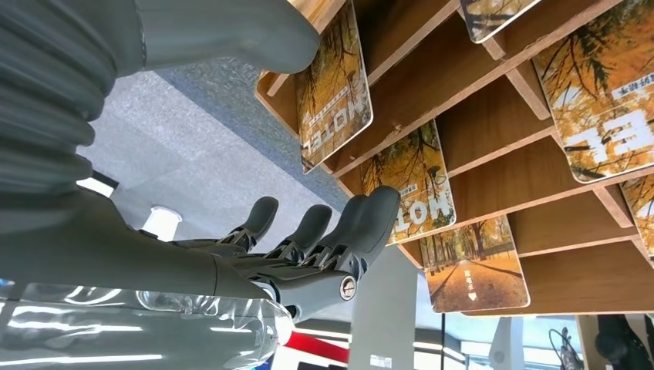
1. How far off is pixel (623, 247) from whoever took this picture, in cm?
13.2
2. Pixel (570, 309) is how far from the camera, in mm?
137
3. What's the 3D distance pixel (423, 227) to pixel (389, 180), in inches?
1.2
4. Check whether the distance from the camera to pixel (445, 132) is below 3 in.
Nope.
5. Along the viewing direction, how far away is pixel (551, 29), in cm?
8.7
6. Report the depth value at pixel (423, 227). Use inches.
5.3
